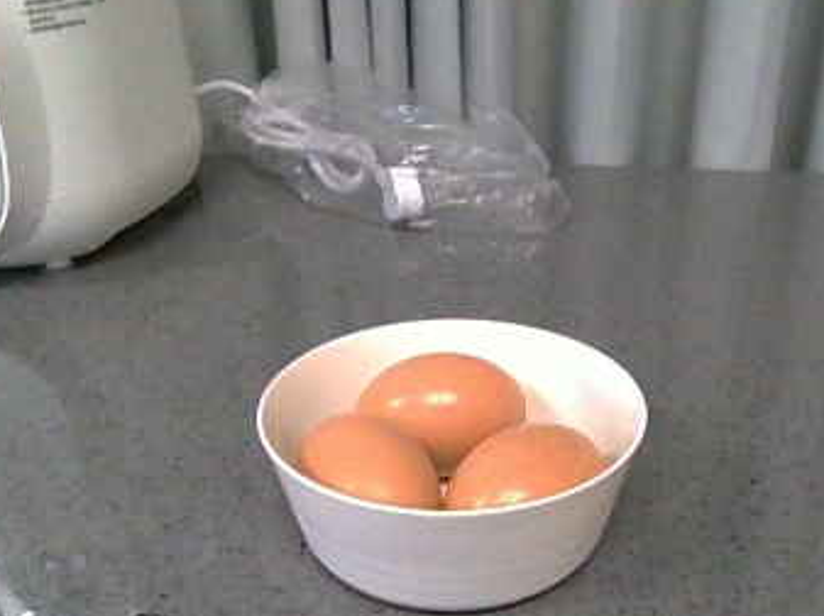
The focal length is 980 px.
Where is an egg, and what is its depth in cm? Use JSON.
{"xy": [534, 460], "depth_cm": 27.9}
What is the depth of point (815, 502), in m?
0.337
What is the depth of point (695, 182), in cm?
67.3
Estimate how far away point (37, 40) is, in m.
0.443
